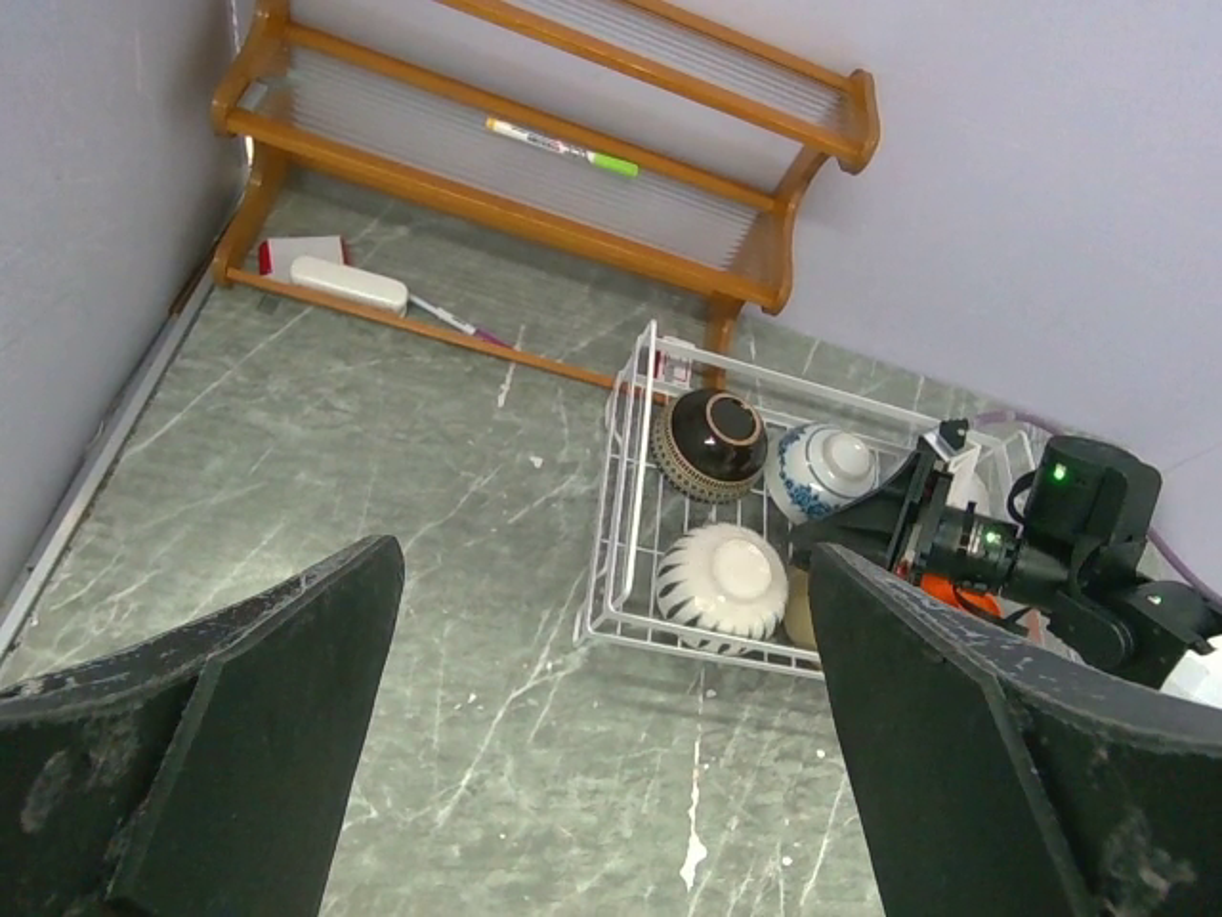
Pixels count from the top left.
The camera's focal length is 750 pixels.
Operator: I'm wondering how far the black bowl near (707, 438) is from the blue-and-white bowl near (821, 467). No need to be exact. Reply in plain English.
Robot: Just about 11 cm.
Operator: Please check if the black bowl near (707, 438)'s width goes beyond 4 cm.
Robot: Yes
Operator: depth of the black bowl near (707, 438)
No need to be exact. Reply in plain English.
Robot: It's roughly 65 cm from the lens.
